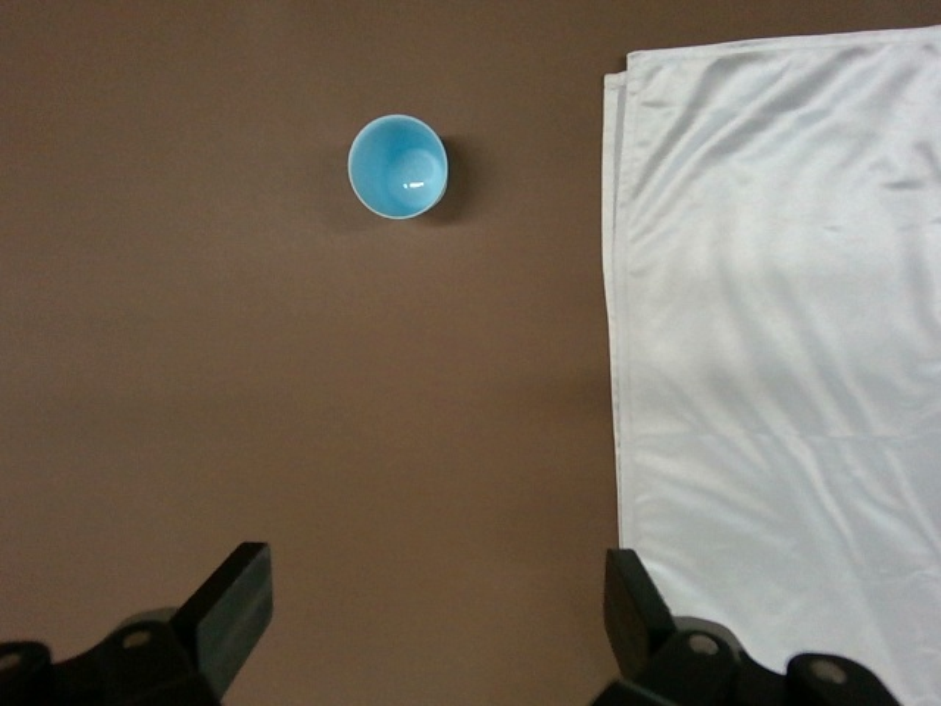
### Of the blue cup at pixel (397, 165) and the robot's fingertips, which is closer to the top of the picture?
The blue cup at pixel (397, 165) is nearer the top of the picture than the robot's fingertips.

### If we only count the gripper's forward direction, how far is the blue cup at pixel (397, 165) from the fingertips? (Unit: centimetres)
35.7 centimetres or so.

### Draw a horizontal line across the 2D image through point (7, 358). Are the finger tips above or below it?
In the 2D image, the finger tips are below point (7, 358).

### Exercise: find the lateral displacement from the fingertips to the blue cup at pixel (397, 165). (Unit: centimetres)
5.9 centimetres left, more or less.

